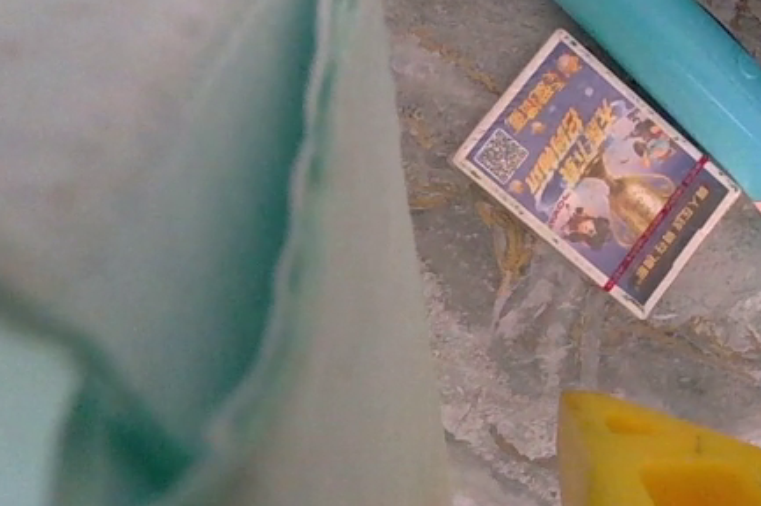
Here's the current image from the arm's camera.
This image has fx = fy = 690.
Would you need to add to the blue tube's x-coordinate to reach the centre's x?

No.

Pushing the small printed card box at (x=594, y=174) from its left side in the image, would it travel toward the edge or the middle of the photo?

The edge.

